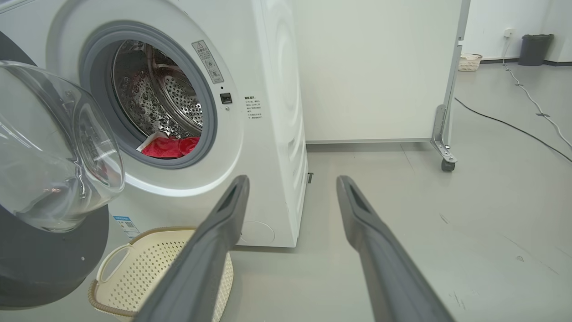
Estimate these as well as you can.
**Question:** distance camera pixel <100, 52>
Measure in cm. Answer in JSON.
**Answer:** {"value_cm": 43.1}

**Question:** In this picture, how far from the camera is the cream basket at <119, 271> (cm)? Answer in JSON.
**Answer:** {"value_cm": 51.4}

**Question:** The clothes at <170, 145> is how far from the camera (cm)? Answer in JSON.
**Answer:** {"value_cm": 57.7}

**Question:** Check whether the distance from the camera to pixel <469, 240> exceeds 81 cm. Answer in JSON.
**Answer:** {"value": false}

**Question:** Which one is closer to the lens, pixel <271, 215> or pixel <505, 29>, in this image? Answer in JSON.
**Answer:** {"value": "pixel <271, 215>"}

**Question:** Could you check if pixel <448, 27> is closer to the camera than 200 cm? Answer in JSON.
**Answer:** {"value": true}

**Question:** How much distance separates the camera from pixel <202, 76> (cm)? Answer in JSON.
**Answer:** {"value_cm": 42.0}

